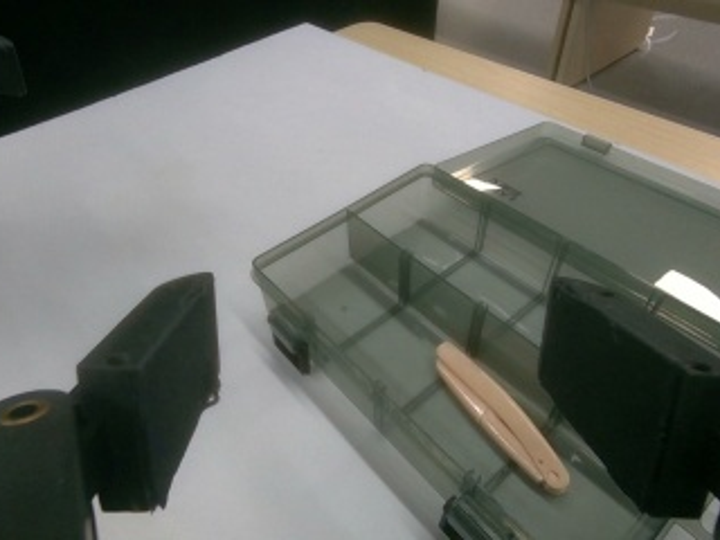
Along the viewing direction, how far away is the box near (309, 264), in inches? Approx. 11.0in.
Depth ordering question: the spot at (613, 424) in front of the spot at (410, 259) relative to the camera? Yes.
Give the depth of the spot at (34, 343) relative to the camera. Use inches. Approx. 10.6in.
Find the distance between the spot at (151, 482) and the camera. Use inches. Approx. 2.6in.
